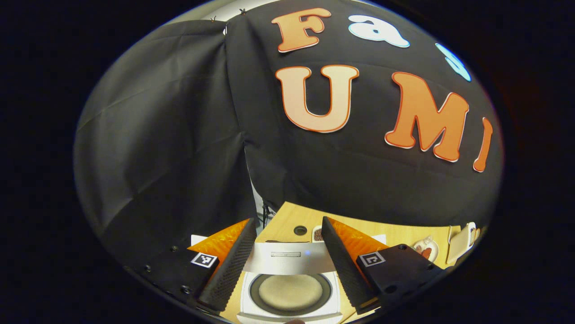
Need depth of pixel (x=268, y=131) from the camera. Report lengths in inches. 30.3
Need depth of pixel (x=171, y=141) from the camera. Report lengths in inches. 17.8
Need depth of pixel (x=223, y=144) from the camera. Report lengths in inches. 28.6
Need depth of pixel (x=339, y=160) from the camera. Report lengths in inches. 23.3
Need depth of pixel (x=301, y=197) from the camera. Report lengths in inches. 34.9
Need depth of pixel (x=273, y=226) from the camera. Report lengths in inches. 22.2
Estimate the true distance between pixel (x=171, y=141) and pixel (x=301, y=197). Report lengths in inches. 31.6
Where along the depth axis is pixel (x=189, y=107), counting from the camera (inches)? 19.3
